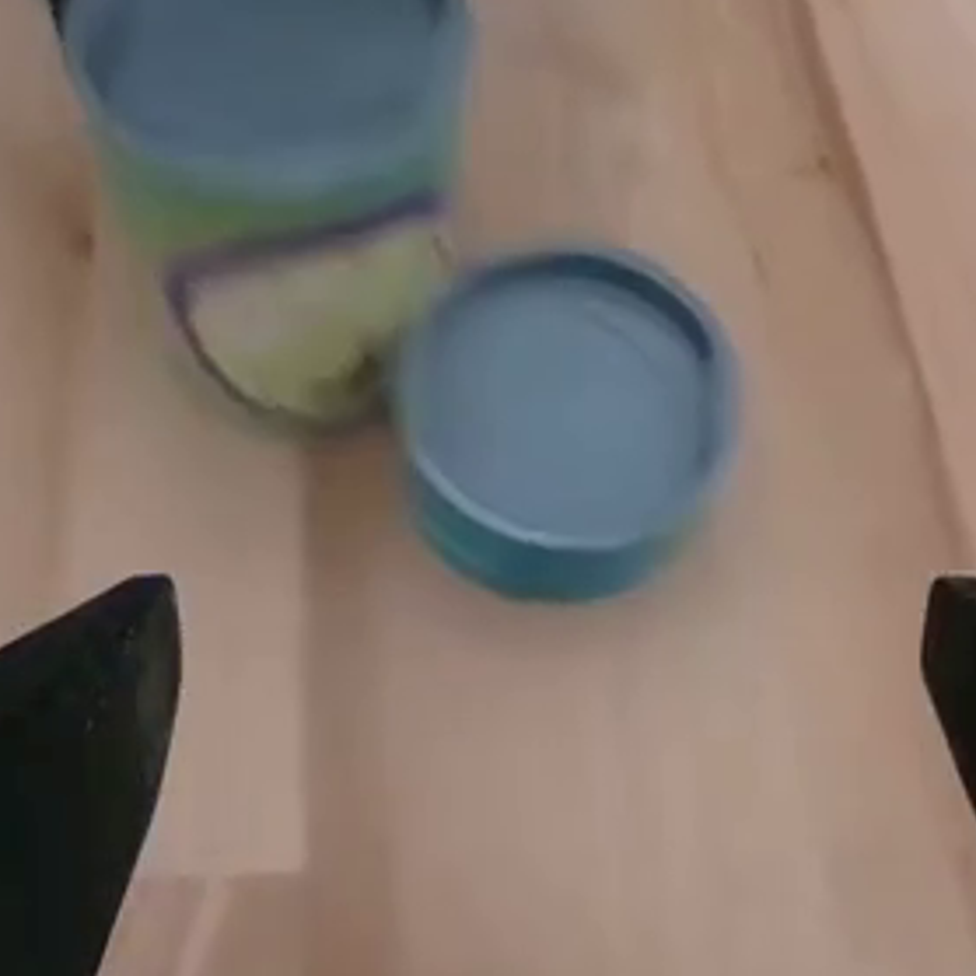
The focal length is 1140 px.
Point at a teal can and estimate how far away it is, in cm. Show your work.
Location: (267, 26)
Edges: (113, 210), (461, 105)
Apparent size = √((461 - 113)² + (210 - 105)²) = 363 px
Real size ≈ 6.6 cm
Distance from the camera = focal length · real size / apparent size = 1140 · 6.6 / 363 = 20.7 cm
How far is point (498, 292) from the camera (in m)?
0.228
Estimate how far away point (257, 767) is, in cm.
20.8
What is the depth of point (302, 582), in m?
0.225
